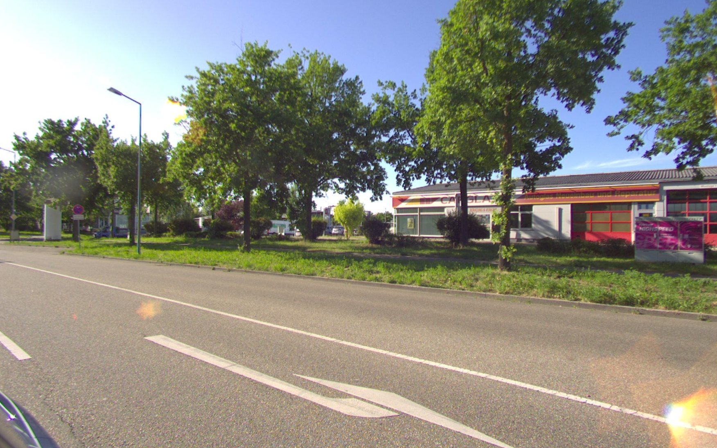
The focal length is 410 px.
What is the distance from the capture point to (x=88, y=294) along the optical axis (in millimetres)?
9317

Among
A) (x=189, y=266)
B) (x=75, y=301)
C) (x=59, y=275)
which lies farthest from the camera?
(x=189, y=266)

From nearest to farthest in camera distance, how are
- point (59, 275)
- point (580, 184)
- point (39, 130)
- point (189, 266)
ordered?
point (59, 275), point (189, 266), point (580, 184), point (39, 130)

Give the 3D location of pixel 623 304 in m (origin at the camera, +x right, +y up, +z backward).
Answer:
(5.48, -1.61, -8.64)

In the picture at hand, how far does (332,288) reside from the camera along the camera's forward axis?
1153 cm

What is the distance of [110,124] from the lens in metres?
33.6

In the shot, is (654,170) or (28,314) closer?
(28,314)

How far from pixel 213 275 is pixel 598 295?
11880 millimetres

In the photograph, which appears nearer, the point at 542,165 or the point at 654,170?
the point at 542,165

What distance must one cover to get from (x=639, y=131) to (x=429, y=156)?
8.54 metres

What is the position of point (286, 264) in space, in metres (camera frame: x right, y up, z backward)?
(-2.81, -1.53, -15.83)

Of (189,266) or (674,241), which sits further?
(189,266)

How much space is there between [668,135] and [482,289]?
9.68m

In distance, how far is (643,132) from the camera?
1663 cm

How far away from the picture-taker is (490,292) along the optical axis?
10.1 m

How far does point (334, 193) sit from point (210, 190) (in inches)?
430

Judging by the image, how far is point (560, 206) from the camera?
29.0 meters

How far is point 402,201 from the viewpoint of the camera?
3676 centimetres

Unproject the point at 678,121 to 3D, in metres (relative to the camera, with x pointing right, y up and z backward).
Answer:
(11.57, 3.60, -15.06)

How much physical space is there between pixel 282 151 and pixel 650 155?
14.4 metres

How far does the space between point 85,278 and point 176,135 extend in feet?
34.7

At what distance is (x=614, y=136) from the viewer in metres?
17.7

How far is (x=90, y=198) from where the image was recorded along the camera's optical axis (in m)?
33.5
